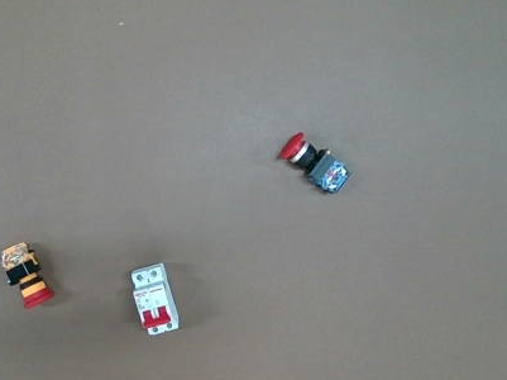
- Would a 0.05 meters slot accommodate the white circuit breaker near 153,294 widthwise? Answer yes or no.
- yes
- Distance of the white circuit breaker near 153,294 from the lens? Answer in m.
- 0.550 meters
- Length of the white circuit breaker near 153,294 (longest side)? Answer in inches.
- 3.0 inches
